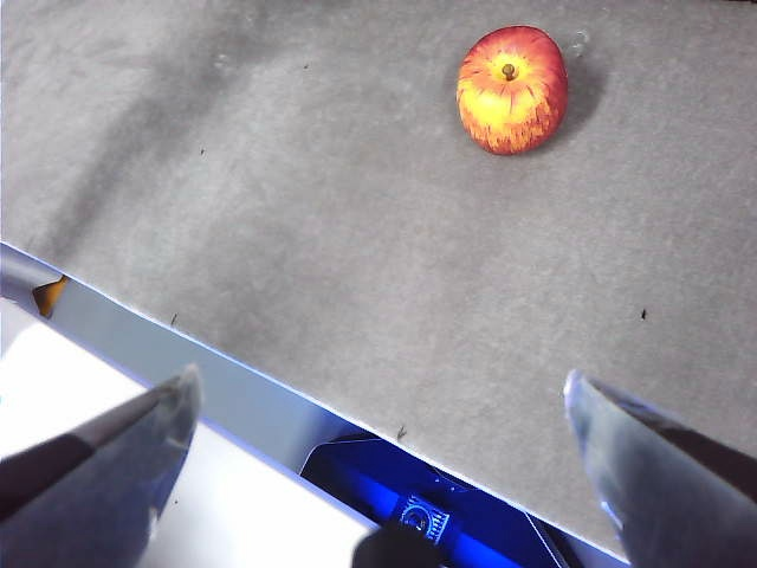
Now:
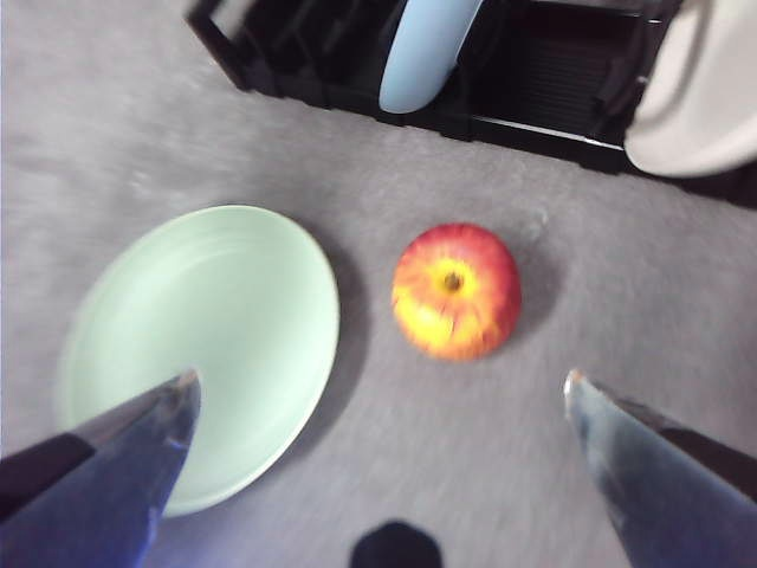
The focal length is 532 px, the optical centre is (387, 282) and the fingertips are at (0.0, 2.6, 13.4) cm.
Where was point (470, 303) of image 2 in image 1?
[525, 84]
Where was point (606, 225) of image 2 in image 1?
[641, 36]
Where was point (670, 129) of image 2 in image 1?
out of view
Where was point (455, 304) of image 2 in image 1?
[512, 86]
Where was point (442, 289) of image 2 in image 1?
[500, 77]
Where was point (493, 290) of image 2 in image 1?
[545, 72]
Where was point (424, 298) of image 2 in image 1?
[484, 86]
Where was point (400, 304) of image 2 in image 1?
[464, 95]
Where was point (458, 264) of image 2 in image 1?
[513, 56]
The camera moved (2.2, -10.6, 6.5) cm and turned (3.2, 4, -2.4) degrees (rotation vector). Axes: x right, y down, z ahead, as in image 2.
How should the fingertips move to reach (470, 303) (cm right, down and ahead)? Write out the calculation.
Match in image 1: (525, 84)
Lens distortion: small
Corrected for the turn = (525, 84) rotated by (-3.2, -4, 2.4) degrees = (491, 125)
Shift in y = 125 - 303 = -178 px
Pixels from centre = 125 - 282 = -157 px
Depth = (focal length * move down - pixels from centre * move ahead) / shift = (532 * (-10.6) - (-157) * 6.5) / (-178) = (-5639.2 - (-1020.5)) / (-178) = -4618.7 / (-178) = 25.9 cm
Right of the camera = (x - centre x) * depth / focal length = (470 - 387) * 25.9 / 532 = 4.0 cm
Down from the camera = (y - centre y) * depth / focal length = (303 - 282) * 25.9 / 532 = 1.0 cm
From the fingertips = (right, down, depth) - fingertips = (4.0, 1.0, 25.9) - (0.0, 2.6, 13.4) = (4.0, -1.6, 12.5) cm
Between the fingers? no
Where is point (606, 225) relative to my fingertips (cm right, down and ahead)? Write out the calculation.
Match in image 1: (641, 36)
Lens distortion: small
Corrected for the turn = (641, 36) rotated by (-3.2, -4, 2.4) degrees = (600, 87)
Shift in y = 87 - 225 = -138 px
Pixels from centre = 87 - 282 = -195 px
Depth = (focal length * move down - pixels from centre * move ahead) / shift = (532 * (-10.6) - (-195) * 6.5) / (-138) = (-5639.2 - (-1267.5)) / (-138) = -4371.7 / (-138) = 31.7 cm
Right of the camera = (x - centre x) * depth / focal length = (606 - 387) * 31.7 / 532 = 13.0 cm
Down from the camera = (y - centre y) * depth / focal length = (225 - 282) * 31.7 / 532 = -3.4 cm
From the fingertips = (right, down, depth) - fingertips = (13.0, -3.4, 31.7) - (0.0, 2.6, 13.4) = (13.0, -6.0, 18.3) cm
Between the fingers? no
